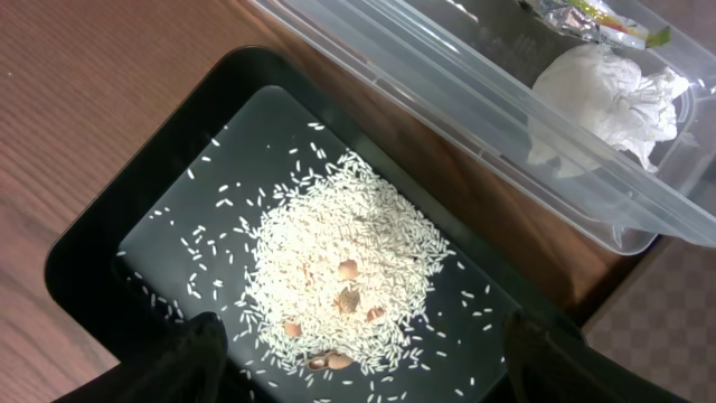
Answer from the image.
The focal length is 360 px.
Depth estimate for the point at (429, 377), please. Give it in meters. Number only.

0.241

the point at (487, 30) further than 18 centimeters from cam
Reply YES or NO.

YES.

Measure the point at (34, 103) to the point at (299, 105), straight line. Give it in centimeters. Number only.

18.0

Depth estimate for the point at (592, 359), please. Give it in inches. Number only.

2.6

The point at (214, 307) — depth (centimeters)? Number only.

24.1

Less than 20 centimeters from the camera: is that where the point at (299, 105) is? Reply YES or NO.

NO.

